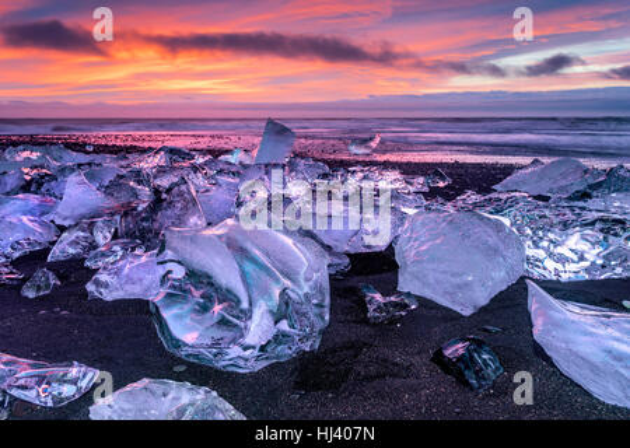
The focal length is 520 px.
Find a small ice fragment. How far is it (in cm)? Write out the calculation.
Location: (164, 403)
Edges: (93, 405), (244, 416)
Span in the image = √((244 - 93)² + (416 - 405)²) = 151 px
Physical span ≈ 39.7 cm
Depth = focal length · physical span / span in the image = 520 · 39.7 / 151 = 136.7 cm
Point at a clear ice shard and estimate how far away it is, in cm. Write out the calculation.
Location: (241, 297)
Edges: (153, 300), (329, 296)
Span in the image = √((329 - 153)² + (300 - 296)²) = 176 px
Physical span ≈ 55.4 cm
Depth = focal length · physical span / span in the image = 520 · 55.4 / 176 = 163.7 cm
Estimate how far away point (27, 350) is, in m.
1.666
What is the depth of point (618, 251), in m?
2.092
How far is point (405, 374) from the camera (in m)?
1.543
